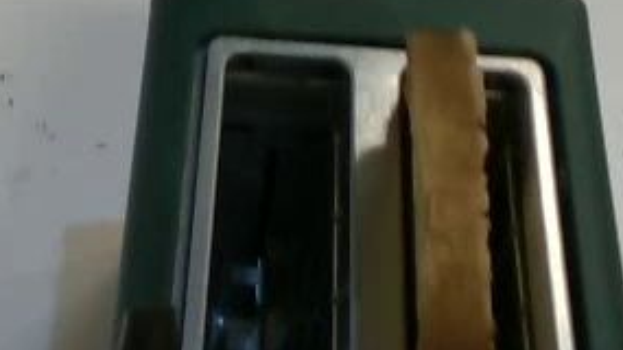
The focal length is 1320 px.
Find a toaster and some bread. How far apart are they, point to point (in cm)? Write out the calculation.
Toaster: at (363, 3), depth ~ 37.5 cm
Bread: at (449, 241), depth ~ 27.2 cm
Difference in the image plane ~ 5.8 cm
Depth difference = 37.5 - 27.2 = 10.3 cm
Total distance = sqrt(difference in the image plane**2 + depth difference**2) = sqrt(5.8**2 + 10.3**2) = 11.8 cm
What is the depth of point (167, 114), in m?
0.354
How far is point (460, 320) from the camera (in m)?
0.271
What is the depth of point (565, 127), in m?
0.352
